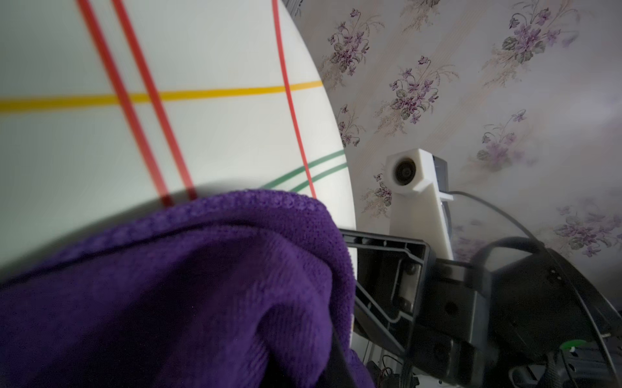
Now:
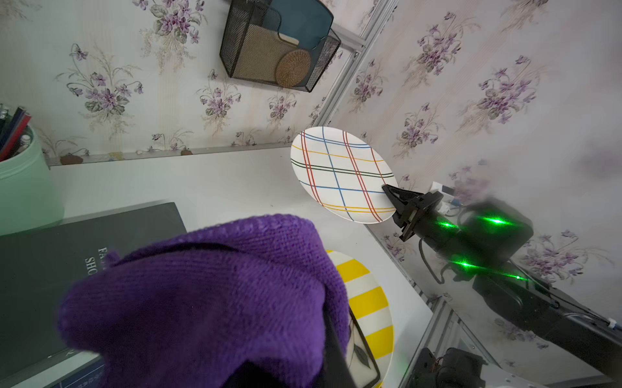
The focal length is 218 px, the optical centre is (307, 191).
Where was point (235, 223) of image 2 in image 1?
moved
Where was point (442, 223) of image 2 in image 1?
moved
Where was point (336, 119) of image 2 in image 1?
hidden
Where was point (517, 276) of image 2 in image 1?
moved
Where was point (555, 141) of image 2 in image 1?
[457, 138]
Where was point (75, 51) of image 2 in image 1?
out of view
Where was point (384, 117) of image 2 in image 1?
hidden
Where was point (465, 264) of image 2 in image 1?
moved
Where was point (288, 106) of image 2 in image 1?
hidden
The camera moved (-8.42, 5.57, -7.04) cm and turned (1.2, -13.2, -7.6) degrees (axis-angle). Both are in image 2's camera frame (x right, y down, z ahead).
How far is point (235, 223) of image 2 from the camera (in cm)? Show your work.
Same point in image 1: it moved, so can't triangulate
Estimated depth: about 7.0 cm
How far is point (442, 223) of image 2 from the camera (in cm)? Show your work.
Same point in image 1: it moved, so can't triangulate
Estimated depth: about 39.0 cm
